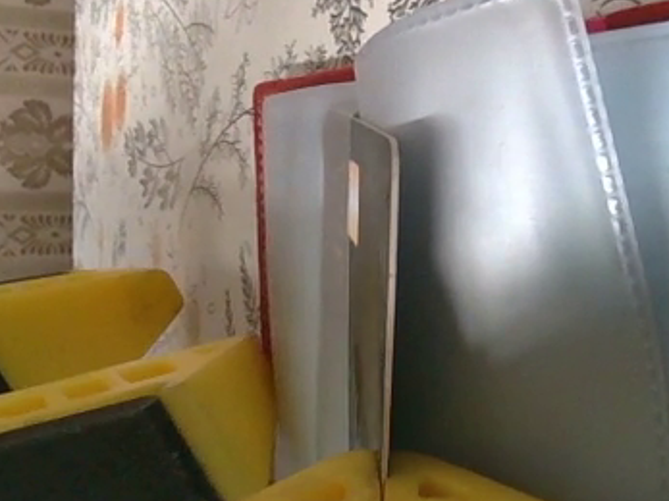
<question>Which is farther from the spot the photo was taken from, the point at column 633, row 106 or the point at column 64, row 87?</question>
<answer>point at column 64, row 87</answer>
<question>Can you tell how far the point at column 311, row 378 is from the camera? (Unit: inches)</question>
<answer>5.7</answer>
<question>How much larger is the depth of the point at column 191, row 166 than that of the point at column 282, row 490? (Unit: inches)</question>
<answer>6.5</answer>
<question>how far away is the point at column 151, row 469 from the camera in this shot
(Unit: inches)</question>
<answer>5.0</answer>
<question>I'd like the distance from the camera to the point at column 359, row 162. (Unit: inches)</question>
<answer>4.3</answer>
